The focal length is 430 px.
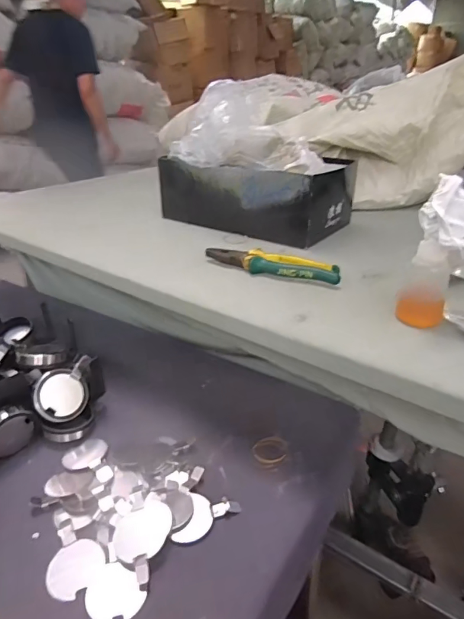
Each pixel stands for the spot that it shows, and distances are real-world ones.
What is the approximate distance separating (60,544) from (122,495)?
0.075 meters

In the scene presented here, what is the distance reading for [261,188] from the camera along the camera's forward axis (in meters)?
0.710

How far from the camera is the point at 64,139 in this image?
2112mm

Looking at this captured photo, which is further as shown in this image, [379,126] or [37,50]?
[37,50]

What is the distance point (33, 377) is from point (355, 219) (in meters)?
0.622

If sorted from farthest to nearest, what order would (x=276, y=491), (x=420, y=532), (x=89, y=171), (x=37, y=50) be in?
(x=89, y=171) > (x=37, y=50) > (x=420, y=532) > (x=276, y=491)

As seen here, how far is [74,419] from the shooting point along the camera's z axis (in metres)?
0.597

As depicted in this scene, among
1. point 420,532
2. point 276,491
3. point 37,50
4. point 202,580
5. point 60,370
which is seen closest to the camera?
point 202,580

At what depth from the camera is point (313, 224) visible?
0.684 m

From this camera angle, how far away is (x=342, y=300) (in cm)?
53.7

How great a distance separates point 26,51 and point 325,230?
73.93 inches

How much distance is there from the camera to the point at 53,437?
582mm

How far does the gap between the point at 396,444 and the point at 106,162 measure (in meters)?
1.753

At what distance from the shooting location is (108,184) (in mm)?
1154

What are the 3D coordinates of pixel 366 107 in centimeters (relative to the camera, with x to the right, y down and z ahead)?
(27.2, -41.0, 87.8)

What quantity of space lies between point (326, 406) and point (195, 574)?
28.5cm

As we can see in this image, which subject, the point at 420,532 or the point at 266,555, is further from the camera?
the point at 420,532

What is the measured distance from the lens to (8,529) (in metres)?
0.467

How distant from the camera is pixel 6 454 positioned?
548 millimetres

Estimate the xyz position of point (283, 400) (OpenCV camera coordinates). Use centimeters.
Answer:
(7.6, 13.6, 64.3)

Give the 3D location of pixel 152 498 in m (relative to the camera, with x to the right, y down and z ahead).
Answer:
(-0.089, 0.212, 0.485)

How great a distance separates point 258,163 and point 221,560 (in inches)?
21.94

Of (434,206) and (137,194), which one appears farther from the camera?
(137,194)
